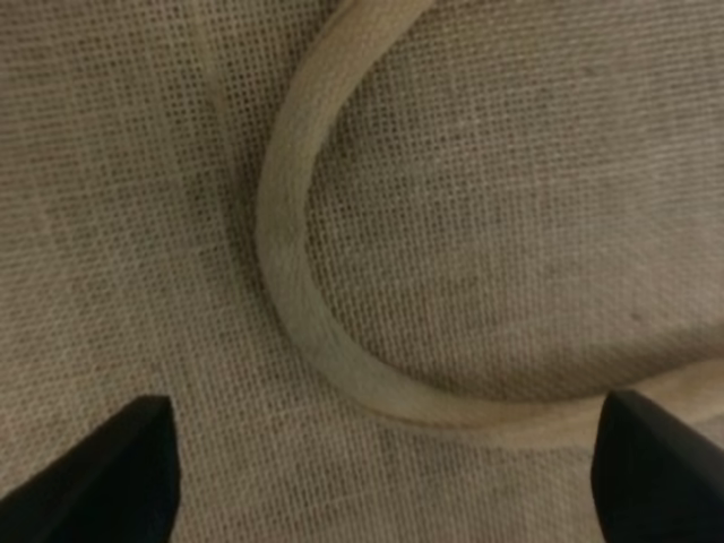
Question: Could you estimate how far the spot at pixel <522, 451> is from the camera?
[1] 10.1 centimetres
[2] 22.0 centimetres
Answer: 2

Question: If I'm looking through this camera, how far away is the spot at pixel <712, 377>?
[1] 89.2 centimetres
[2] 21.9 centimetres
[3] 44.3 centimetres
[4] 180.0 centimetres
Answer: 2

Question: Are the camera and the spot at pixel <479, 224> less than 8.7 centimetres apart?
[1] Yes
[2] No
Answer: 2

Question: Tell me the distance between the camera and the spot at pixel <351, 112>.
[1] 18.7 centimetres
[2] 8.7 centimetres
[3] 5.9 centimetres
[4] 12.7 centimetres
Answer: 1

